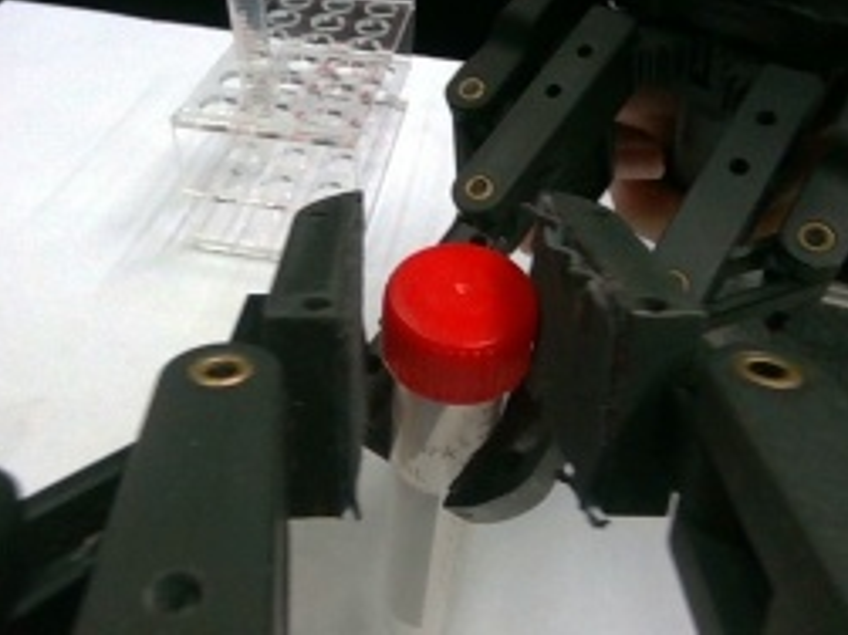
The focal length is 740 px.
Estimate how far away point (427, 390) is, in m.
0.102
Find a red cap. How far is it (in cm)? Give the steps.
Location: (457, 302)
Edge pixels: (459, 244), (459, 403)
Span in the image = 403 − 244 = 159 px
Real span ≈ 2.4 cm
Distance from the camera = focal length × real span ÷ span in the image = 740 × 2.4 ÷ 159 = 11.2 cm
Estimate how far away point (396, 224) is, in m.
0.371
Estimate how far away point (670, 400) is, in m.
0.073
